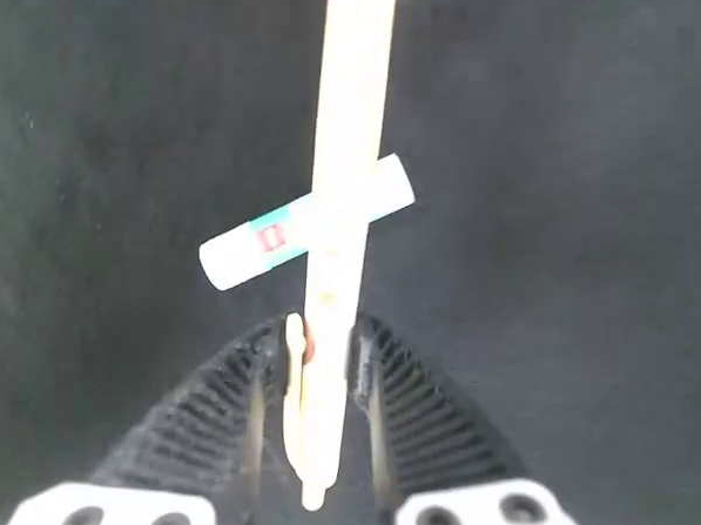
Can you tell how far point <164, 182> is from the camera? about 8.1in
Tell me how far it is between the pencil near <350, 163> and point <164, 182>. about 4.5in
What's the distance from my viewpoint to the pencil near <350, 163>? about 4.6in
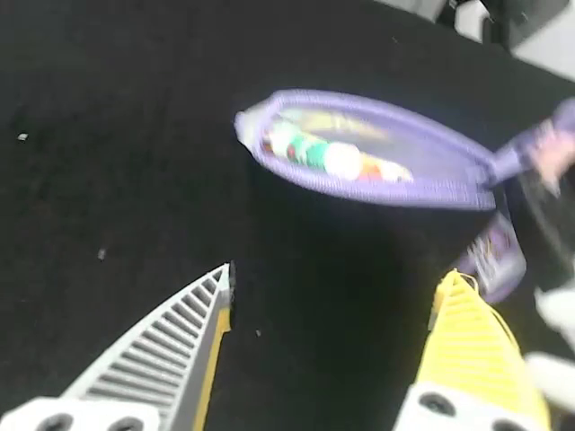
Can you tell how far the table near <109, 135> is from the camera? about 16.0in
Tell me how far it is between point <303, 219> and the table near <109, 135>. about 8.3in
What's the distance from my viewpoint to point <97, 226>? about 14.5in
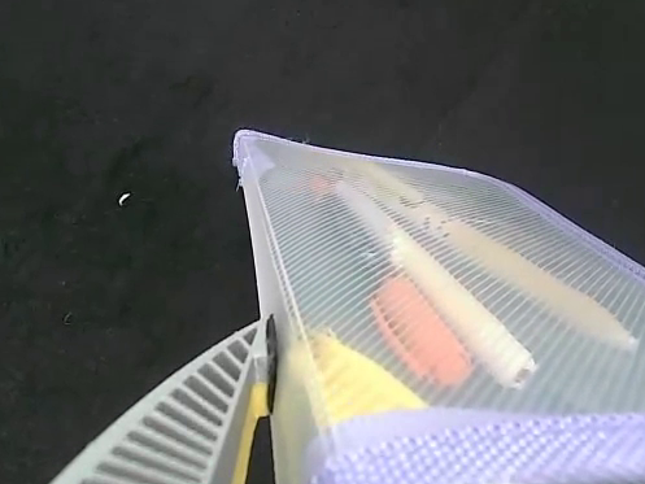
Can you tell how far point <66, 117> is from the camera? about 12.2in
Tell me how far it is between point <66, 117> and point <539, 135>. about 9.9in
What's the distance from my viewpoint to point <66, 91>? about 12.3in
